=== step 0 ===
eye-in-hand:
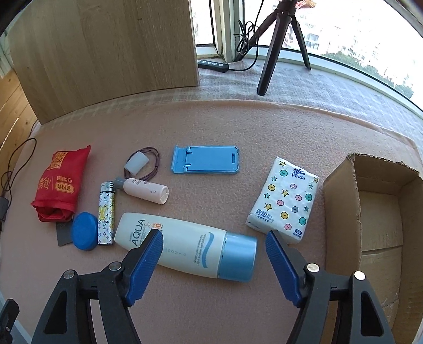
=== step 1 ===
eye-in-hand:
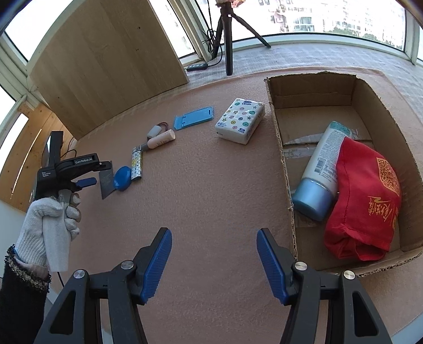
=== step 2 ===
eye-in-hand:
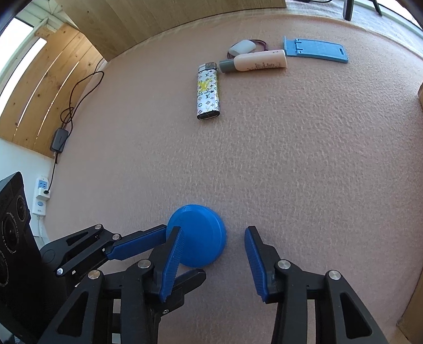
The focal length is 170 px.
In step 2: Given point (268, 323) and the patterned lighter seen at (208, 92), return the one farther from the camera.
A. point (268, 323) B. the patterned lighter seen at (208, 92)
B.
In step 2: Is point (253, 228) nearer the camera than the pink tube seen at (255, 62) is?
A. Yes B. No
A.
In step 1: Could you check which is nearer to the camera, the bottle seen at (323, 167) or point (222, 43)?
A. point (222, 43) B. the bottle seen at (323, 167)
B.
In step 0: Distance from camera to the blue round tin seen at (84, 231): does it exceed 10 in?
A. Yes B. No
B.
